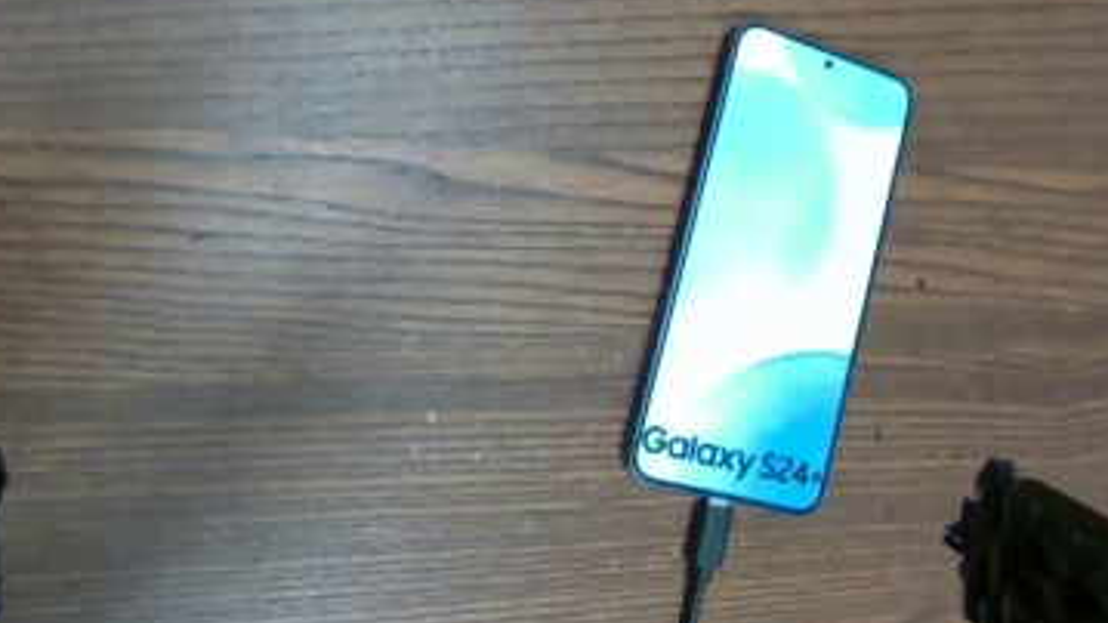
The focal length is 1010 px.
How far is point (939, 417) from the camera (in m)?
0.37
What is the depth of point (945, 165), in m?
0.38
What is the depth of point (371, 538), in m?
0.30
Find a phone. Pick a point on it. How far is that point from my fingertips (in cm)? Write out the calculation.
Where the fingertips would meet: pixel (492, 520), depth ≈ 9.5 cm
Phone: pixel (736, 420), depth ≈ 33.2 cm
Forward = object depth - fingertip depth = 33.2 - 9.5 = 23.7 cm
Right of the fingertips ≈ 7.8 cm
Down from the fingertips ≈ 5.1 cm
Straight-line distance = √(forward² + right² + down²) = √(23.7² + 7.8² + 5.1²) = 25.5 cm
